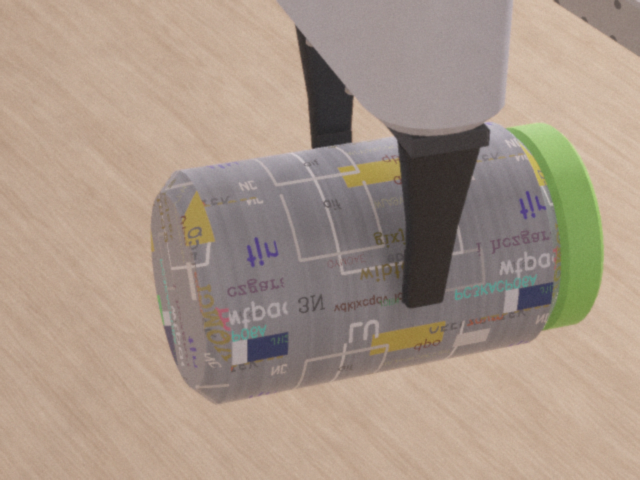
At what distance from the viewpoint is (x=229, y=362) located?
52.8 centimetres

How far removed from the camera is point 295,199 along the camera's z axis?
53.4 cm

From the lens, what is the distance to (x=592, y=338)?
2.022 meters

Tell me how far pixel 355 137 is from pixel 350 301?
1780 millimetres

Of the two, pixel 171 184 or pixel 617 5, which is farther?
pixel 617 5

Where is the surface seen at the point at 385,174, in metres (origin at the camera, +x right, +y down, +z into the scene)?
(0.020, -0.020, 0.546)

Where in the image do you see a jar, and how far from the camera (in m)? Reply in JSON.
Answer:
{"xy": [333, 258], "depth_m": 0.530}

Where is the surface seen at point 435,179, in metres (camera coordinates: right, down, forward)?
(0.032, -0.017, 0.503)

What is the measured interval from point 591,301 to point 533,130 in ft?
0.190

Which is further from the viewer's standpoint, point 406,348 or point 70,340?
point 70,340

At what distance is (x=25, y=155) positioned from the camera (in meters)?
2.279

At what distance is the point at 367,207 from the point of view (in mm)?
537

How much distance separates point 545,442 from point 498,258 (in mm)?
1384

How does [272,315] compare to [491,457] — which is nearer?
[272,315]

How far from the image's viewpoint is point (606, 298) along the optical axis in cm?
207.2

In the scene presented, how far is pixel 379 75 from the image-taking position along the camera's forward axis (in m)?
0.485

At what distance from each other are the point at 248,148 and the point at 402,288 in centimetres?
176.3

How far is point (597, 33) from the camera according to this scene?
248.3 cm
